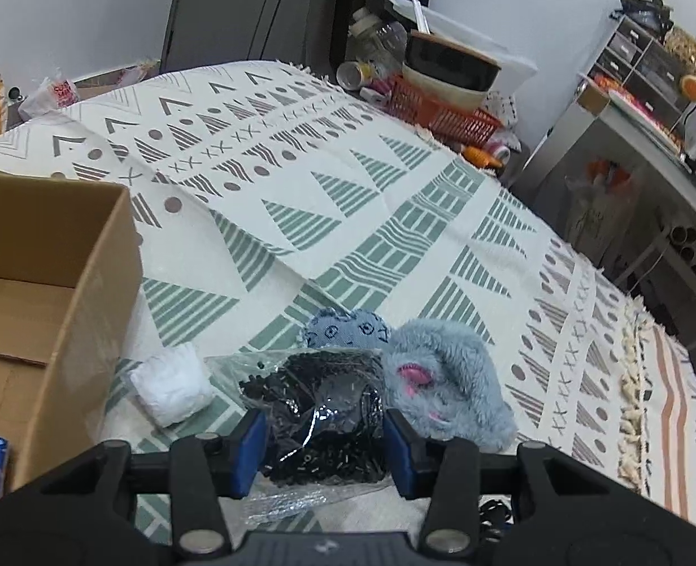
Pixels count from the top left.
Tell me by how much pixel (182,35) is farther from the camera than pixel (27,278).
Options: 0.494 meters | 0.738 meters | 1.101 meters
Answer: 1.101 meters
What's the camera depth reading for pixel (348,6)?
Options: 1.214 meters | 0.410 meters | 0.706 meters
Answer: 0.706 meters
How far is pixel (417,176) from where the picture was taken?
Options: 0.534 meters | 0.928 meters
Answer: 0.534 meters
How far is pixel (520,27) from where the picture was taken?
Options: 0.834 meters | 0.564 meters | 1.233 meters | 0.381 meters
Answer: 0.834 meters
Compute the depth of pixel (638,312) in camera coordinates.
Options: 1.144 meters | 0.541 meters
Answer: 0.541 meters
